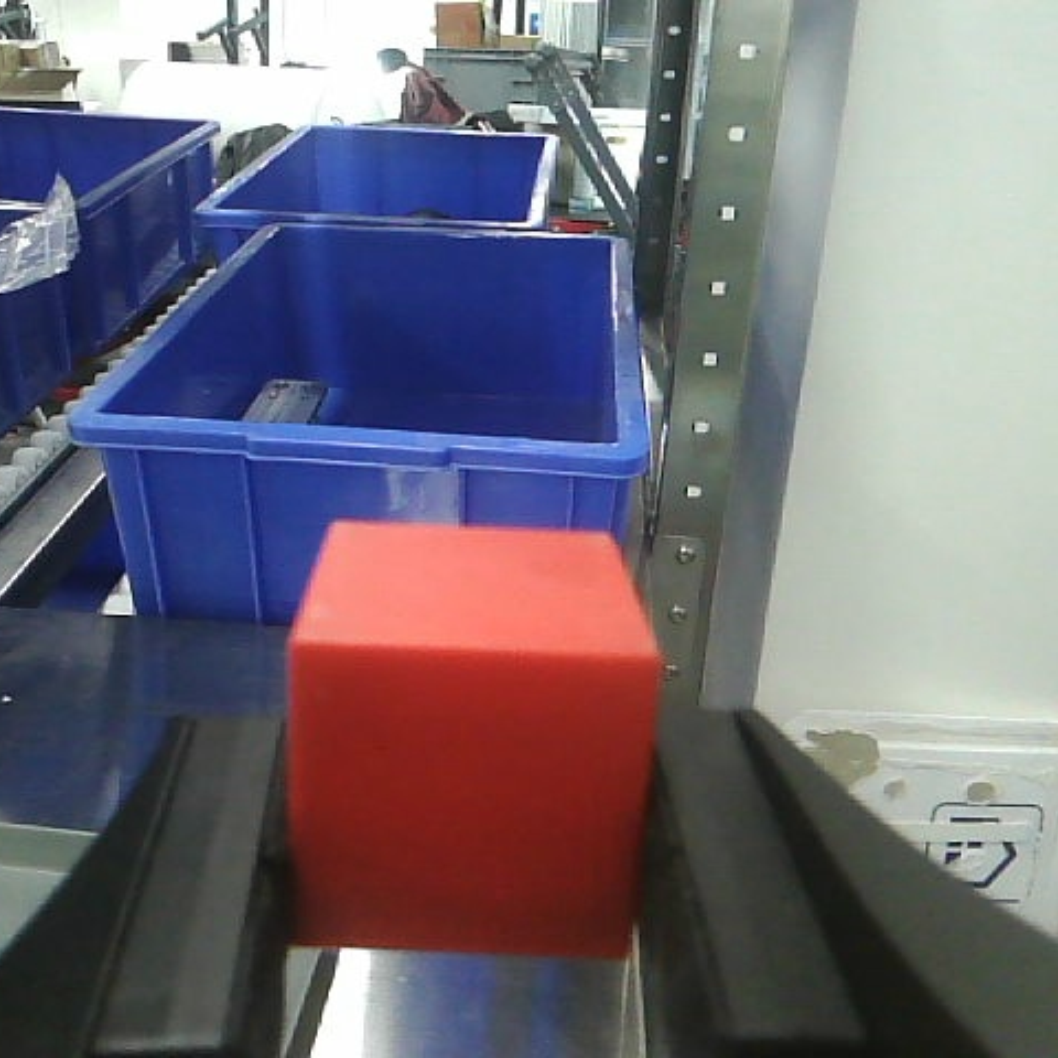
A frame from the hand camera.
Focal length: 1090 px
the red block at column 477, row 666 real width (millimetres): 32
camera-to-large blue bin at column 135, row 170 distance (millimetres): 1197
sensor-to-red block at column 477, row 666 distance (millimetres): 93
